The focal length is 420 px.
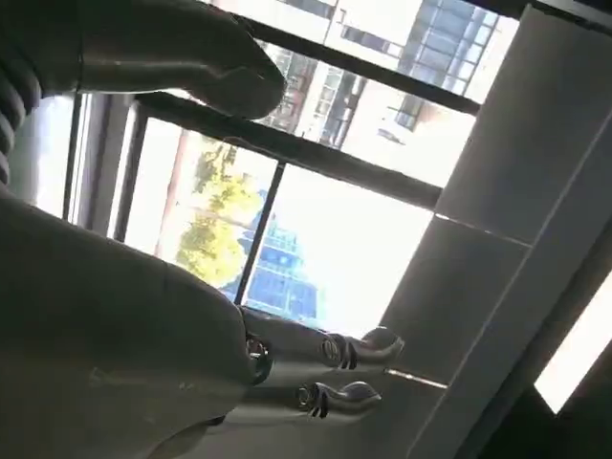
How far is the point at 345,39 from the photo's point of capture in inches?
101.39

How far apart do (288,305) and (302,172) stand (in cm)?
103.1

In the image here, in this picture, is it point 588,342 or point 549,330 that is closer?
point 588,342

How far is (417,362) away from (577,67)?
2.177 metres

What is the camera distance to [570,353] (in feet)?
6.283

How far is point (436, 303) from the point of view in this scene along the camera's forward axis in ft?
9.664

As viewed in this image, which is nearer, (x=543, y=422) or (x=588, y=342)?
(x=588, y=342)

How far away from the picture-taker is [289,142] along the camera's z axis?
2.718 meters

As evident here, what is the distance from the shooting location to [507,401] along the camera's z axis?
295.5 centimetres

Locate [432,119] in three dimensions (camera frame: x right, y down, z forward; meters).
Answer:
(0.815, -0.713, 2.699)

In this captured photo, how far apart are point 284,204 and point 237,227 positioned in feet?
1.256

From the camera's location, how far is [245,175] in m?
2.854

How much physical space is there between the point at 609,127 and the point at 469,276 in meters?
1.207

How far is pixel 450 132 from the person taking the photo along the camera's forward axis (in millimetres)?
2717

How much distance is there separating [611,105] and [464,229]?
107.6cm

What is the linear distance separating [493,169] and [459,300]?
0.930m

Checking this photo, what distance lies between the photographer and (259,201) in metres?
2.906

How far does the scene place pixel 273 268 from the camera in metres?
3.075

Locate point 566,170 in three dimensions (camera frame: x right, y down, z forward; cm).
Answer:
(160.2, -36.2, 258.4)

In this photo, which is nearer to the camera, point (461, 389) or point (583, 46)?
point (583, 46)

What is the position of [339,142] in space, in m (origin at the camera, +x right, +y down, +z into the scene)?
(0.223, -0.583, 2.774)
